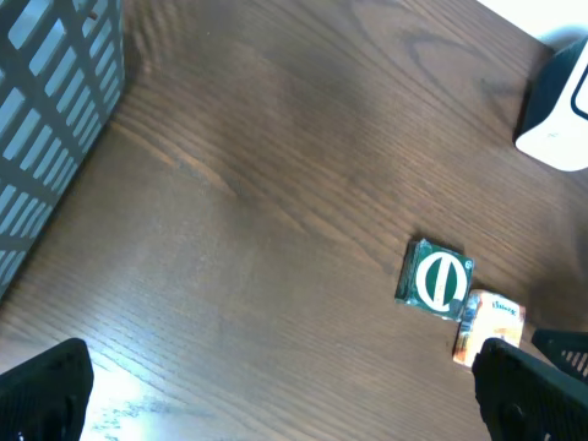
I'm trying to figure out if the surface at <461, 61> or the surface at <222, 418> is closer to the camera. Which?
The surface at <222, 418>
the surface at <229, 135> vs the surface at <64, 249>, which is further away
The surface at <229, 135>
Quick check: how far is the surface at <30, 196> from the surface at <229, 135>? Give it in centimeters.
About 18.8 centimeters
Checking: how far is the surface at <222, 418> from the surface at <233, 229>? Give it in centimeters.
About 16.7 centimeters
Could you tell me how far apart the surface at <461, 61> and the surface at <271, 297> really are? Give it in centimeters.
About 34.4 centimeters
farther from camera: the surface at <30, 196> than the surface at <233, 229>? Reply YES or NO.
NO
